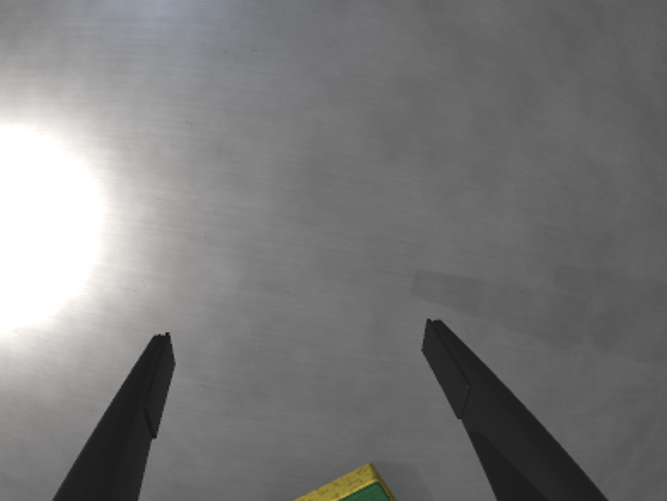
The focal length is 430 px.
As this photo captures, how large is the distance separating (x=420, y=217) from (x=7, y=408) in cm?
33.5

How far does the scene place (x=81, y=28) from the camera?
220mm

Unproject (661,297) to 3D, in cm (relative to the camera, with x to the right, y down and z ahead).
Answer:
(30.4, 3.4, 31.3)

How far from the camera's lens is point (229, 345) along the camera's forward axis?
10.28 inches

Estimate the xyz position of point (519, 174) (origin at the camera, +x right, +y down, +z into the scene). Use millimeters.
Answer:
(130, -53, 276)

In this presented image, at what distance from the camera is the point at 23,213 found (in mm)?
229

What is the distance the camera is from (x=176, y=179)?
244 millimetres

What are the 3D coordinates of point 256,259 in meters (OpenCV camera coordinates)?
(-0.047, 0.006, 0.257)

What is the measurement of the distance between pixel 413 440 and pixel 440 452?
28mm

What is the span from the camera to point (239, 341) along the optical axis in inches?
10.31

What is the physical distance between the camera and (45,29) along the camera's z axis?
216 mm

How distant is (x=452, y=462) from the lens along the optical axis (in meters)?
0.299

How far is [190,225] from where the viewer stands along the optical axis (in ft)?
0.815

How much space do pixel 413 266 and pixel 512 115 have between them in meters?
0.128

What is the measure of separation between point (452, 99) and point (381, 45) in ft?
0.189

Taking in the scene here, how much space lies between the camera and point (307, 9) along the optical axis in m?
0.242
